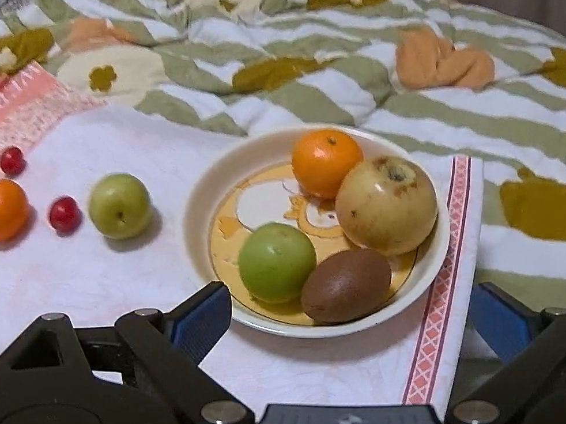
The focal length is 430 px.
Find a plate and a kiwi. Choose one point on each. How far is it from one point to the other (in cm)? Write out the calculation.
Plate: at (203, 200), depth ≈ 33.1 cm
Kiwi: at (345, 286), depth ≈ 24.9 cm
Offset in the image plane ≈ 12.3 cm
Depth offset = 33.1 - 24.9 = 8.2 cm
Total distance = √(offset in the image plane² + depth offset²) = √(12.3² + 8.2²) = 14.8 cm
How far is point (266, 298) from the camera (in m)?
0.271
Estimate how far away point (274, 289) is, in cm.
26.7
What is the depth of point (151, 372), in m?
0.068
